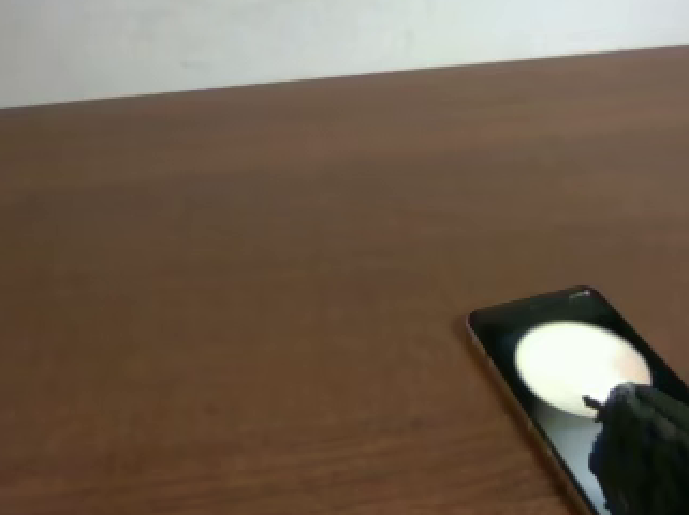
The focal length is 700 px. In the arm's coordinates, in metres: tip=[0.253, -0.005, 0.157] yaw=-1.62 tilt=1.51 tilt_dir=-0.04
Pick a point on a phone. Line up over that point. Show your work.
Phone: pixel (559, 368)
Spot straight below the gripper: below the picture
Error right in the picture: about 0.105 m
Error up in the picture: about 0.163 m
Picture right, in the arm's axes = (cos(yaw), sin(yaw)) = (cos(-1.62), sin(-1.62)) = (-0.049, -0.999)
Picture up, in the arm's axes = (-sin(yaw), cos(yaw)) = (0.999, -0.049)
Move = error right * picture right + error up * picture up = 0.105 * (-0.049, -0.999) + 0.163 * (0.999, -0.049) = (0.158, -0.113) m
Target = tip + move = (0.253, -0.005) + (0.158, -0.113) = (0.411, -0.118) m
Distance to move = sqrt(0.158^2 + (-0.113)^2) = 0.194 m
Lined up already (within 0.02 m)? 0.194 >= 0.02, so no
